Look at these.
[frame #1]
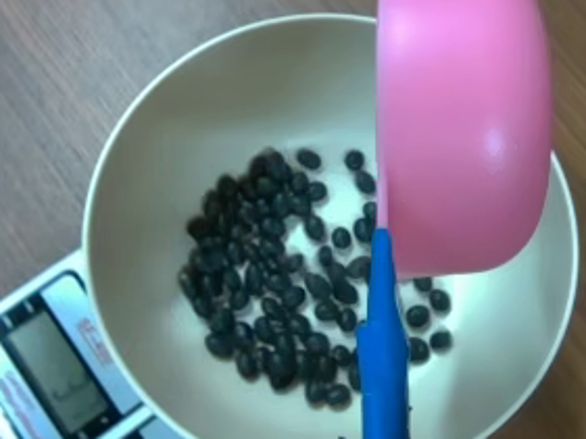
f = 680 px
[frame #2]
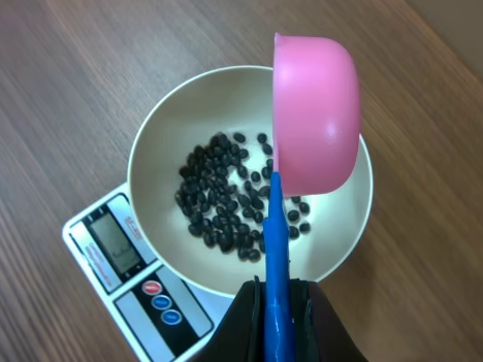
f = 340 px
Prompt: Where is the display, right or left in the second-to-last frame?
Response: left

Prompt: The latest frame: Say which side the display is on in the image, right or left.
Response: left

